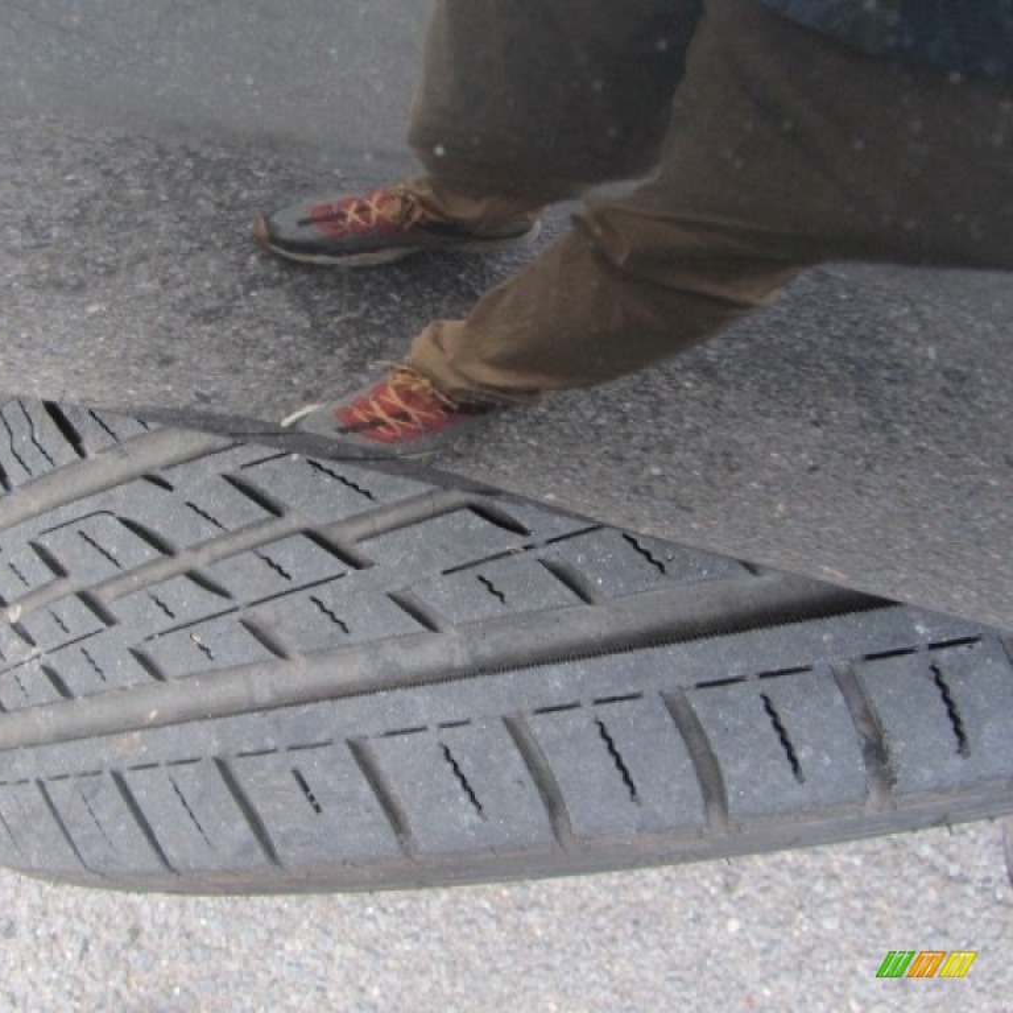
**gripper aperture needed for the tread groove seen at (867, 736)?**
0.6 cm

